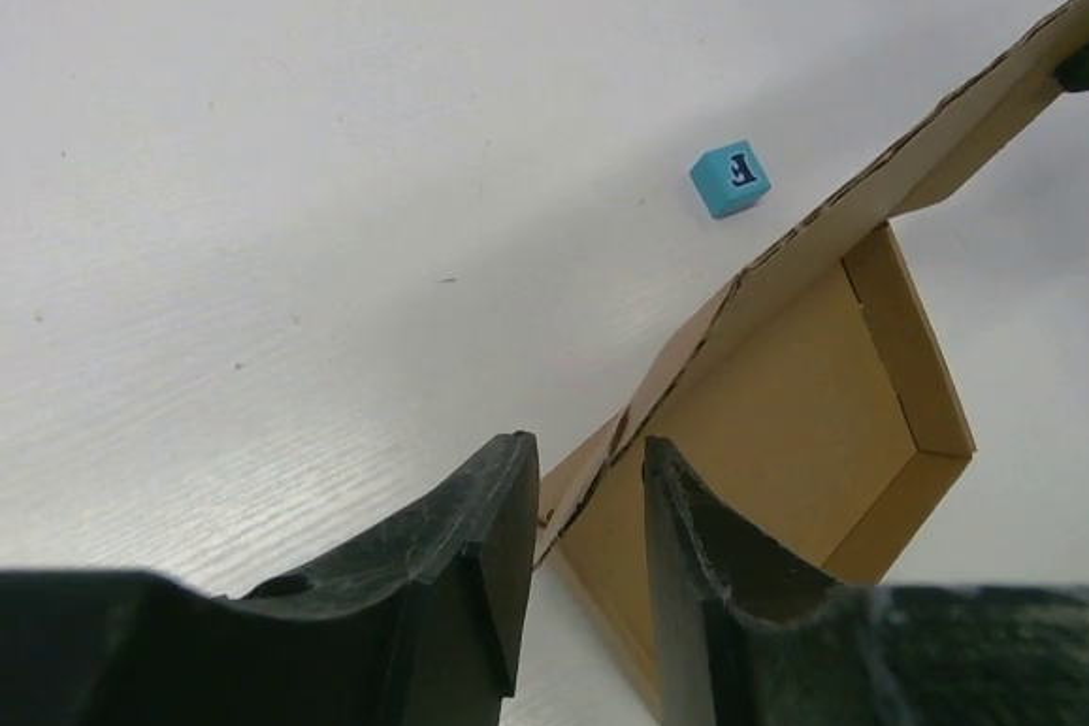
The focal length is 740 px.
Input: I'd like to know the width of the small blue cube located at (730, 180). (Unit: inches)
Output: 1.3 in
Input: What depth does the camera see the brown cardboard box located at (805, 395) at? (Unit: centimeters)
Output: 35.0 cm
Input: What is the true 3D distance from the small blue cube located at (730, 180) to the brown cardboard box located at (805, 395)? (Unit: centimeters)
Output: 11.4 cm
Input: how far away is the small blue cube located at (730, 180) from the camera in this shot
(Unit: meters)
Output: 0.372 m
